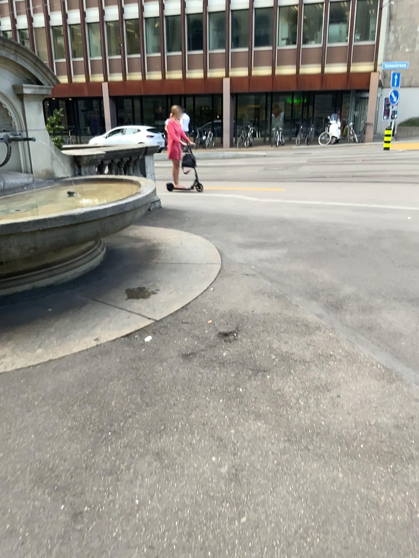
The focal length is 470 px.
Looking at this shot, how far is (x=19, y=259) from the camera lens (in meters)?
3.85

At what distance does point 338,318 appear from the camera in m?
3.63

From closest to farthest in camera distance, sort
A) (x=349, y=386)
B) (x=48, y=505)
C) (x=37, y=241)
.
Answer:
(x=48, y=505), (x=349, y=386), (x=37, y=241)

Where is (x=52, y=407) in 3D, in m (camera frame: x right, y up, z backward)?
(-0.85, -0.73, -2.55)

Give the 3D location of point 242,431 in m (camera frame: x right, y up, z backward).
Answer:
(0.17, -0.80, -2.34)

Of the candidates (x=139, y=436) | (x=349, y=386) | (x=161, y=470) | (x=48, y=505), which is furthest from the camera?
(x=349, y=386)

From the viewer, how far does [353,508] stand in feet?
6.15

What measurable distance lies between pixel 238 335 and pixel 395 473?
4.98ft

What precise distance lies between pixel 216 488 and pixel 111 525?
1.48 ft

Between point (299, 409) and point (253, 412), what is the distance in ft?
0.81

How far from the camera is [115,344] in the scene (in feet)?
10.7

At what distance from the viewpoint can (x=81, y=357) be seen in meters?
3.08

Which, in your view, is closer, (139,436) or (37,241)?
(139,436)

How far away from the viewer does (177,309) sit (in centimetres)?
382

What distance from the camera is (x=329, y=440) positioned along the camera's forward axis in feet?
7.43

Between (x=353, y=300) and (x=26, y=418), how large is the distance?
271 centimetres

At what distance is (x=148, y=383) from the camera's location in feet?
9.13

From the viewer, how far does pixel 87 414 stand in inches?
98.2

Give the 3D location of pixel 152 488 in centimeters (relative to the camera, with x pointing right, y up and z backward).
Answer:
(-24, -92, -199)

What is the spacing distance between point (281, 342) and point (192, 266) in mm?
1815

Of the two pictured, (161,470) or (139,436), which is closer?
(161,470)

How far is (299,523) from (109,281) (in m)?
3.04

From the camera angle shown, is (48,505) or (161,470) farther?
(161,470)
